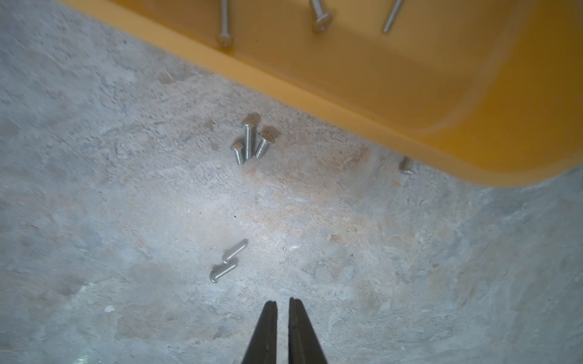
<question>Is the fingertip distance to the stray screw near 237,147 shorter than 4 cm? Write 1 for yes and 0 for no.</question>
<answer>0</answer>
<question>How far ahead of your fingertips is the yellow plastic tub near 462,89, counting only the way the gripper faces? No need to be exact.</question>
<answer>approximately 3 in</answer>
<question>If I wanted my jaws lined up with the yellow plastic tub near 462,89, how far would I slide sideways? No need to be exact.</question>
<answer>4 in to the right</answer>
